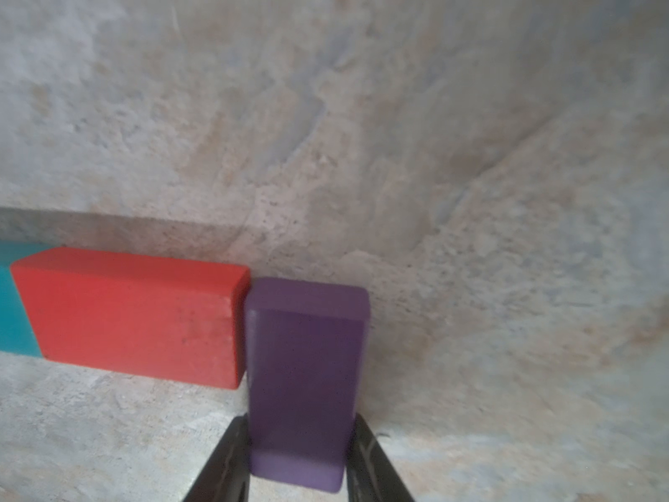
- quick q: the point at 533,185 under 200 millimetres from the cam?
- Yep.
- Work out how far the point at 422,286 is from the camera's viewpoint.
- 79 millimetres.
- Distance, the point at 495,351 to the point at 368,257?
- 44 millimetres.
